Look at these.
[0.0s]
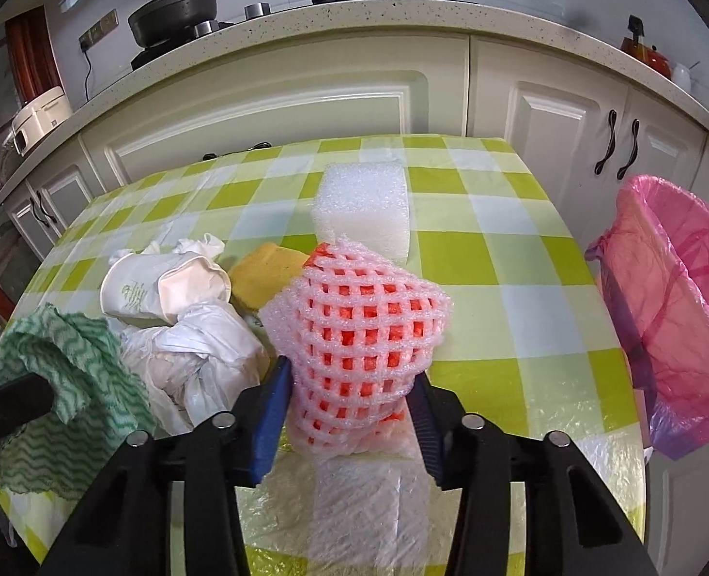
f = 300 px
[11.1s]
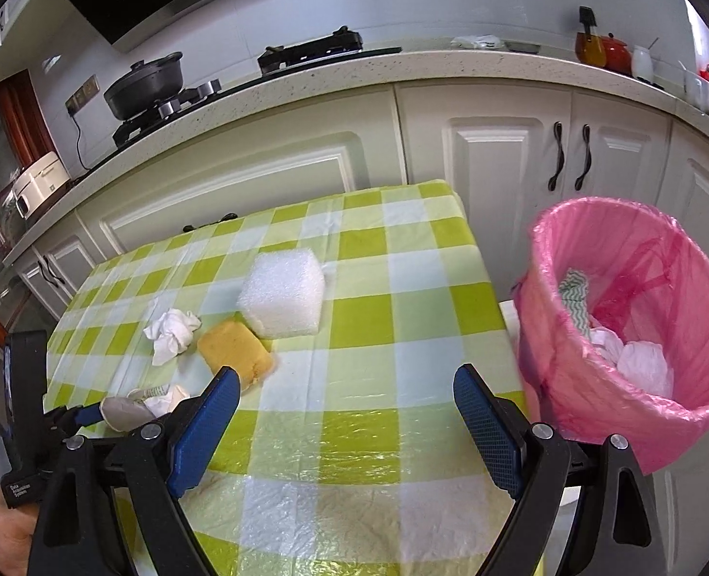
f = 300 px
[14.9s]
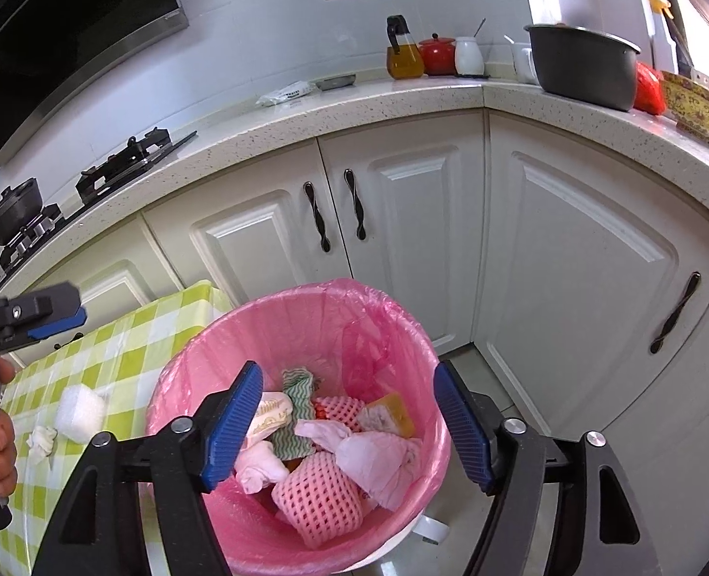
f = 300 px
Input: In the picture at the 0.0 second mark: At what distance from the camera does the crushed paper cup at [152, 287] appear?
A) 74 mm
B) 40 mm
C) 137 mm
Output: C)
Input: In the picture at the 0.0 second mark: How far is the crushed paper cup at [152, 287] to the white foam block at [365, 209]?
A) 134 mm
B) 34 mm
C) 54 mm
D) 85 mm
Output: A)
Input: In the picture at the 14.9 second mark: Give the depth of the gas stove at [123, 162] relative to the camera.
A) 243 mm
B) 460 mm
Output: B)
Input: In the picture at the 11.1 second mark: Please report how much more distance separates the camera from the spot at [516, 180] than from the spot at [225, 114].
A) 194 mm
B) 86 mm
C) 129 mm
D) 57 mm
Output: B)
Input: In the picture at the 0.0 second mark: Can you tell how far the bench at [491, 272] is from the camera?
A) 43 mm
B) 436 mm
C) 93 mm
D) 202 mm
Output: D)
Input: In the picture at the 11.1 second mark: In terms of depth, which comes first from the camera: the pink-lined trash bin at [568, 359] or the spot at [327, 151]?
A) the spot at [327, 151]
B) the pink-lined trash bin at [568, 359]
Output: B)
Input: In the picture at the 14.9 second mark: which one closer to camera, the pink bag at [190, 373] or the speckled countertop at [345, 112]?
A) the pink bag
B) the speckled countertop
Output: A)
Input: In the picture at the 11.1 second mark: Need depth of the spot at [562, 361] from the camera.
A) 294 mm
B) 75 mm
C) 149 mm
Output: C)
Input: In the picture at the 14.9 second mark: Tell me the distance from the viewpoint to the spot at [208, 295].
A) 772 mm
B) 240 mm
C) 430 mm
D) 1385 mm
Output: C)
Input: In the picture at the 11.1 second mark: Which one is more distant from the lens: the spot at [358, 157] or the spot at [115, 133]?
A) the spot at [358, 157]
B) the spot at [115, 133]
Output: B)
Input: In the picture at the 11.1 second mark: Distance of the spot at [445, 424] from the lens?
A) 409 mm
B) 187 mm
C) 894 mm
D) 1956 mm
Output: B)
